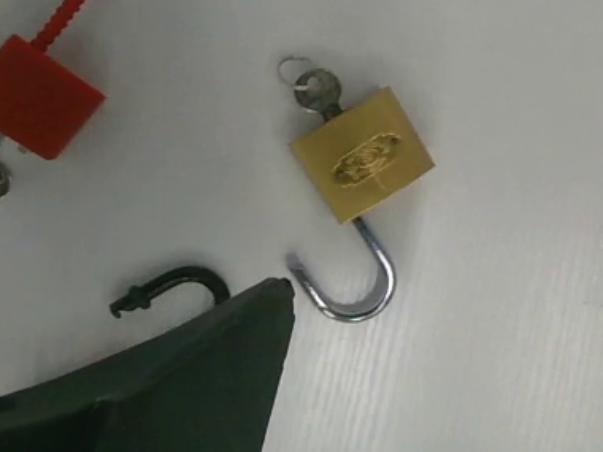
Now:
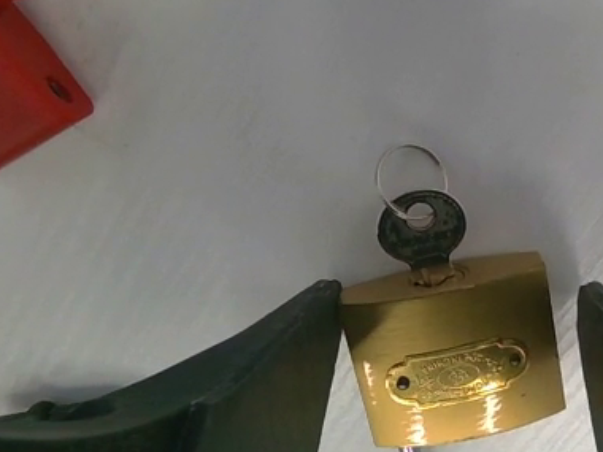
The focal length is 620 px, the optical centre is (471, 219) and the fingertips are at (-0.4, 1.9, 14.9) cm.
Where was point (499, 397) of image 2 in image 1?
[393, 164]
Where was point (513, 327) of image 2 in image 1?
[387, 125]
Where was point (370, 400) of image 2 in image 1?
[326, 194]
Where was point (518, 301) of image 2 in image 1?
[384, 111]
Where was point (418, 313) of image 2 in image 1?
[333, 132]
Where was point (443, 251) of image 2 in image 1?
[334, 99]
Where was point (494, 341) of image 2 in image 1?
[379, 134]
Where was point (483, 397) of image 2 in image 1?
[385, 167]
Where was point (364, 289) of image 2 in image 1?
[301, 139]
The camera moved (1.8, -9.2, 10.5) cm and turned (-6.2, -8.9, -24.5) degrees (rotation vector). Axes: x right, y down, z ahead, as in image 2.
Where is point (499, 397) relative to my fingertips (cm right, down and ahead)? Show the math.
In image 1: (393, 164)
Lens distortion: small
With the camera's turn undone = (393, 164) rotated by (6.2, 8.9, 24.5) degrees = (531, 90)
Parallax in y = 90 − 397 = -307 px
Pixels from centre = 90 − 219 = -129 px
Depth = (focal length × move down − pixels from centre × move ahead) ÷ parallax = (620 × (-9.2) − (-129) × 10.5) ÷ (-307) = (-5704 − (-1354.5)) ÷ (-307) = -4349.5 ÷ (-307) = 14.2 cm
Right of the camera = (x − centre x) × depth ÷ focal length = (499 − 471) × 14.2 ÷ 620 = 0.6 cm
Down from the camera = (y − centre y) × depth ÷ focal length = (397 − 219) × 14.2 ÷ 620 = 4.1 cm
From the fingertips = (right, down, depth) − fingertips = (0.6, 4.1, 14.2) − (-0.4, 1.9, 14.9) = (1.0, 2.2, -0.7) cm
Between the fingers? yes
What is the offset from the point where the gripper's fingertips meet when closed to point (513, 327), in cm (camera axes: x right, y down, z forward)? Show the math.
In image 1: (387, 125)
Lens distortion: small
With the camera's turn undone = (387, 125) rotated by (6.2, 8.9, 24.5) degrees = (542, 51)
Parallax in y = 51 − 327 = -276 px
Pixels from centre = 51 − 219 = -168 px
Depth = (focal length × move down − pixels from centre × move ahead) ÷ parallax = (620 × (-9.2) − (-168) × 10.5) ÷ (-276) = (-5704 − (-1764)) ÷ (-276) = -3940 ÷ (-276) = 14.3 cm
Right of the camera = (x − centre x) × depth ÷ focal length = (513 − 471) × 14.3 ÷ 620 = 1.0 cm
Down from the camera = (y − centre y) × depth ÷ focal length = (327 − 219) × 14.3 ÷ 620 = 2.5 cm
From the fingertips = (right, down, depth) − fingertips = (1.0, 2.5, 14.3) − (-0.4, 1.9, 14.9) = (1.4, 0.6, -0.6) cm
Between the fingers? yes
